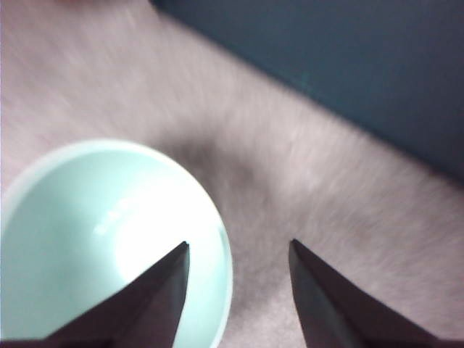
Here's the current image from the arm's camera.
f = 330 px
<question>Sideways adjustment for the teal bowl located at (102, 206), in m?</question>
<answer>Left by 0.082 meters</answer>
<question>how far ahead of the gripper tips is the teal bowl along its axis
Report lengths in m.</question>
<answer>0.073 meters</answer>
